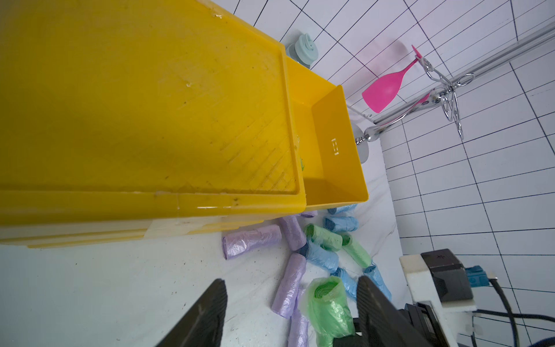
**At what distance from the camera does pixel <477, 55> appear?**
625 mm

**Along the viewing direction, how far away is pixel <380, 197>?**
746 mm

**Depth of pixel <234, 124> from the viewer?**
162 mm

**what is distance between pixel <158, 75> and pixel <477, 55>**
904 mm

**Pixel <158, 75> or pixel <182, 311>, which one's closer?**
Pixel <158, 75>

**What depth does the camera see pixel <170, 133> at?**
129 mm

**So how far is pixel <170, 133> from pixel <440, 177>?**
871 mm

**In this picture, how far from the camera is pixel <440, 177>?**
718 mm

